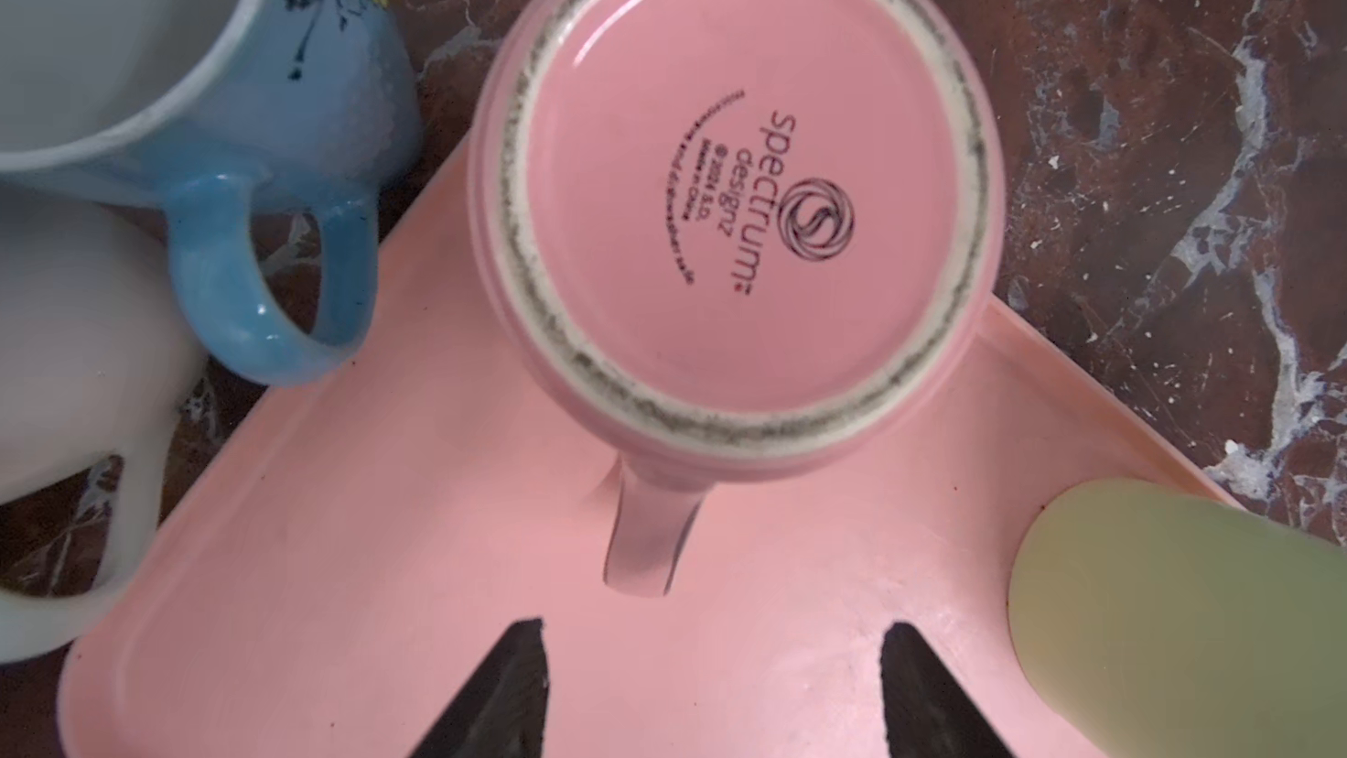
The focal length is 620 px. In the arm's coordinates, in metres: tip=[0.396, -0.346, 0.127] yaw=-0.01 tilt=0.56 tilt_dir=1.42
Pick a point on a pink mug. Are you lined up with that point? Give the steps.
Pink mug: at (736, 153)
Spot straight below the gripper: (688, 506)
Error right in the image ≈ 0.003 m
Error up in the image ≈ 0.073 m
Image right, in the arm's axes = (cos(yaw), sin(yaw)) = (cos(-0.01), sin(-0.01)) = (1.000, -0.010)
Image up, in the arm's axes = (-sin(yaw), cos(yaw)) = (0.010, 1.000)
Move = error right · image right + error up · image up = 0.003 · (1.000, -0.010) + 0.073 · (0.010, 1.000) = (0.004, 0.073) m
New position = tip + move = (0.396, -0.346) + (0.004, 0.073) = (0.400, -0.273) m
Length of the move = √(0.004² + 0.073²) = 0.073 m
Lined up (within 0.02 m)? 0.073 ≥ 0.02, so no
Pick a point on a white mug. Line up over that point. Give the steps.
White mug: at (27, 359)
Spot straight below the gripper: (688, 506)
Error right in the image ≈ -0.134 m
Error up in the image ≈ 0.045 m
Image right, in the arm's axes = (cos(yaw), sin(yaw)) = (cos(-0.01), sin(-0.01)) = (1.000, -0.010)
Image up, in the arm's axes = (-sin(yaw), cos(yaw)) = (0.010, 1.000)
Move = error right · image right + error up · image up = -0.134 · (1.000, -0.010) + 0.045 · (0.010, 1.000) = (-0.134, 0.046) m
New position = tip + move = (0.396, -0.346) + (-0.134, 0.046) = (0.262, -0.300) m
Length of the move = √((-0.134)² + 0.046²) = 0.142 m
Already lined up (within 0.02 m)? 0.142 ≥ 0.02, so no
